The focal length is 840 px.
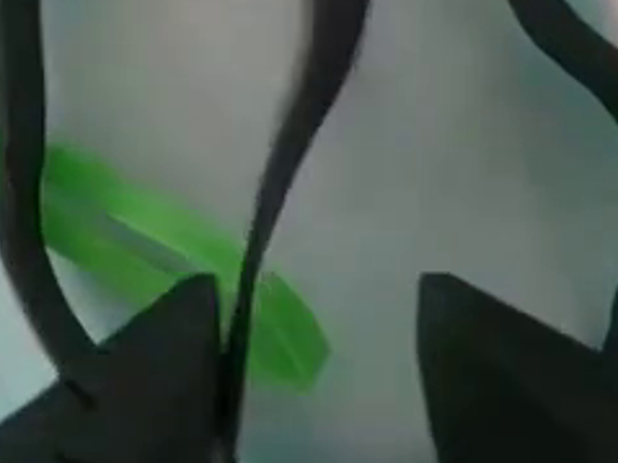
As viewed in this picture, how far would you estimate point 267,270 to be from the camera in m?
0.129

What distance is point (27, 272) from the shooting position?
0.415 ft

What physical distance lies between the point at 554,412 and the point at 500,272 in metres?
0.055

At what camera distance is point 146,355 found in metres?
0.079

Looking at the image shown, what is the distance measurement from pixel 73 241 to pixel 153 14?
3.7 centimetres

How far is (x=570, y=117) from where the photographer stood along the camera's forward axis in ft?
0.398

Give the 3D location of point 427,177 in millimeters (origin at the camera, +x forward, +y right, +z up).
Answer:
(125, 17, 8)

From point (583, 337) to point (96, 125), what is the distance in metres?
0.079

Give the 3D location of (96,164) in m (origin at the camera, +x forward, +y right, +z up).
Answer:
(0.127, -0.033, 0.010)

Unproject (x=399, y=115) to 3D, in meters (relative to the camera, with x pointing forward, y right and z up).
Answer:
(0.123, 0.013, 0.017)

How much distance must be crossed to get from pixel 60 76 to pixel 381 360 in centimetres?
6.6

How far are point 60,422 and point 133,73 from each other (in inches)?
2.80

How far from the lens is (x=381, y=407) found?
0.436ft

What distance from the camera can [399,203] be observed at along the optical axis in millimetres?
126

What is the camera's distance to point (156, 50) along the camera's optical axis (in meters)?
0.124

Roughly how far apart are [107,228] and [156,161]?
1.3 cm

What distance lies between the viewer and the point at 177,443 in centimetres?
7.6

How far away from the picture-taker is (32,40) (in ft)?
0.403
